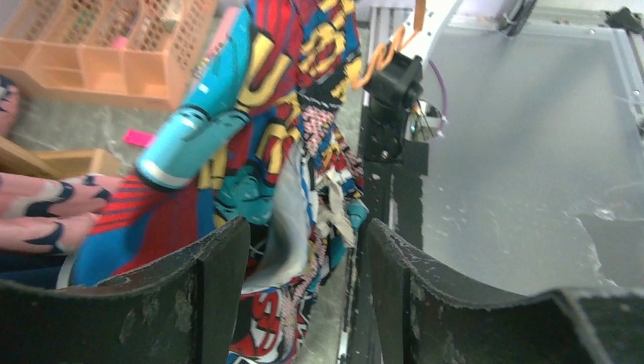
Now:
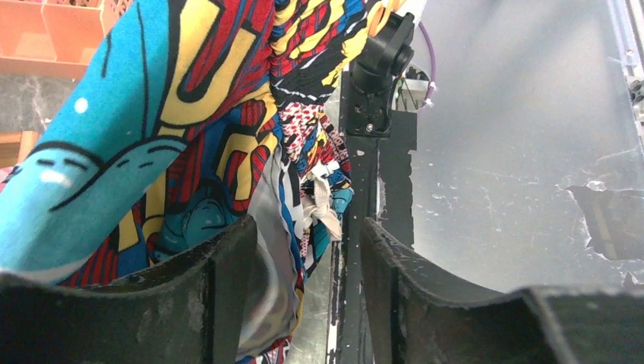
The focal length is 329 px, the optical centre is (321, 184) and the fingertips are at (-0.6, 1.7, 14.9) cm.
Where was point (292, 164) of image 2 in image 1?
[310, 159]
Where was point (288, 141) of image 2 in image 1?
[308, 138]
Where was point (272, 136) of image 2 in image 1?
[296, 130]
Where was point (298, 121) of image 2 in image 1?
[314, 122]
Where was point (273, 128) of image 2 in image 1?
[298, 124]
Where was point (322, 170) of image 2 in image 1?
[336, 176]
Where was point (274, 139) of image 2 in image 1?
[298, 132]
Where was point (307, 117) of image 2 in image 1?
[322, 120]
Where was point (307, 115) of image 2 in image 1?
[322, 119]
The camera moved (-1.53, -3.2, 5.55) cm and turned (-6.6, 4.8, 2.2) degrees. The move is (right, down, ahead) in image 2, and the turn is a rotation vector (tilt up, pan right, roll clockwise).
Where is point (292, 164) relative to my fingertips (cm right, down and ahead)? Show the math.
In image 1: (310, 159)
Lens distortion: small
With the camera's turn undone = (310, 159) rotated by (6.6, -4.8, -2.2) degrees = (280, 121)
Disparity in y = 121 − 164 = -43 px
Pixels from centre = 121 − 184 = -63 px
Depth = (focal length × move down − pixels from centre × move ahead) / disparity = (329 × (-3.2) − (-63) × 5.55) / (-43) = (-1052.8 − (-349.65)) / (-43) = -703.15 / (-43) = 16.4 cm
Right of the camera = (x − centre x) × depth / focal length = (292 − 321) × 16.4 / 329 = -1.4 cm
Down from the camera = (y − centre y) × depth / focal length = (164 − 184) × 16.4 / 329 = -1.0 cm
Offset = (right, down, depth) − fingertips = (-1.4, -1.0, 16.4) − (-0.6, 1.7, 14.9) = (-0.8, -2.7, 1.5) cm
Would closing now pinch that exact spot? no
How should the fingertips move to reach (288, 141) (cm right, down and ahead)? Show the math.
In image 1: (308, 138)
Lens distortion: small
With the camera's turn undone = (308, 138) rotated by (6.6, -4.8, -2.2) degrees = (277, 99)
Disparity in y = 99 − 141 = -42 px
Pixels from centre = 99 − 184 = -85 px
Depth = (focal length × move down − pixels from centre × move ahead) / disparity = (329 × (-3.2) − (-85) × 5.55) / (-42) = (-1052.8 − (-471.75)) / (-42) = -581.05 / (-42) = 13.8 cm
Right of the camera = (x − centre x) × depth / focal length = (288 − 321) × 13.8 / 329 = -1.4 cm
Down from the camera = (y − centre y) × depth / focal length = (141 − 184) × 13.8 / 329 = -1.8 cm
Offset = (right, down, depth) − fingertips = (-1.4, -1.8, 13.8) − (-0.6, 1.7, 14.9) = (-0.8, -3.5, -1.1) cm
Would closing now pinch that exact spot? no
